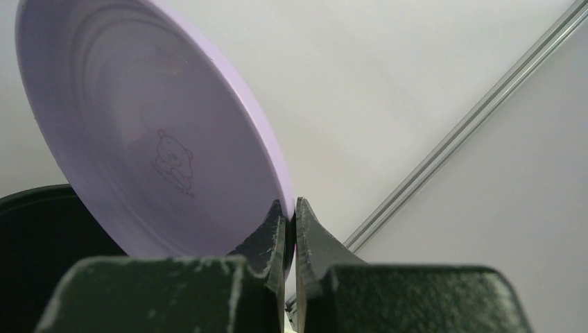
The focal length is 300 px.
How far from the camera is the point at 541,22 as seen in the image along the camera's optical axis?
0.587 meters

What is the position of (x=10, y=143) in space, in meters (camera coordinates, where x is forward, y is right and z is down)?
(0.370, -0.356, -0.033)

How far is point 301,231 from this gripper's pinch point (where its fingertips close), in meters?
0.050

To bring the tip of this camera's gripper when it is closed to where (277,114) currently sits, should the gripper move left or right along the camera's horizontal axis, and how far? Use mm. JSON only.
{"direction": "left", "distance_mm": 28}

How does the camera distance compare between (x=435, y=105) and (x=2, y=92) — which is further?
(x=435, y=105)

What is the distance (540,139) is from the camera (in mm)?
560

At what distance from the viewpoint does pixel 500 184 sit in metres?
0.577

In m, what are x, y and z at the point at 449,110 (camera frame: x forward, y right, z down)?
(0.630, 0.328, -0.124)

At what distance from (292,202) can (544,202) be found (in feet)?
1.961

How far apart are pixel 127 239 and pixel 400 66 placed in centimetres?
51.4

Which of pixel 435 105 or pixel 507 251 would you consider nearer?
pixel 507 251

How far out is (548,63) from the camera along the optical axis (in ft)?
1.963

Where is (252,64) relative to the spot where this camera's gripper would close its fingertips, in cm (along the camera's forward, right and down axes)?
(31.9, -6.6, -18.3)

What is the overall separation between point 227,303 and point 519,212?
2.175 ft

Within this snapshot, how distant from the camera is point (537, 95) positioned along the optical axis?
1.934ft

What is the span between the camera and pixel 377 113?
581mm

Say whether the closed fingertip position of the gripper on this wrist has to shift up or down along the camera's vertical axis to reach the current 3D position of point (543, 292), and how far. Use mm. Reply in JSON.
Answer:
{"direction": "down", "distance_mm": 182}

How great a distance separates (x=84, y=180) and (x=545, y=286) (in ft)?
2.119

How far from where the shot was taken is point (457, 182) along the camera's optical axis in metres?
0.631

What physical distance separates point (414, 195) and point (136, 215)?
1.995 feet

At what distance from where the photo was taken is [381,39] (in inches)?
20.08

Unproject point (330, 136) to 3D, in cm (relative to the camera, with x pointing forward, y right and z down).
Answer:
(57.5, 6.8, -6.3)

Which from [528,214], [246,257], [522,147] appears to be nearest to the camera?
[246,257]

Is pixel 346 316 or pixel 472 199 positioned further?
pixel 472 199

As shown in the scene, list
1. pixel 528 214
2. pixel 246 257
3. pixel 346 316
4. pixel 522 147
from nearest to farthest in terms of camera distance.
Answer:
pixel 346 316
pixel 246 257
pixel 528 214
pixel 522 147

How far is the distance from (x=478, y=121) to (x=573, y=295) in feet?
1.126

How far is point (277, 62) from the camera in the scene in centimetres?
47.8
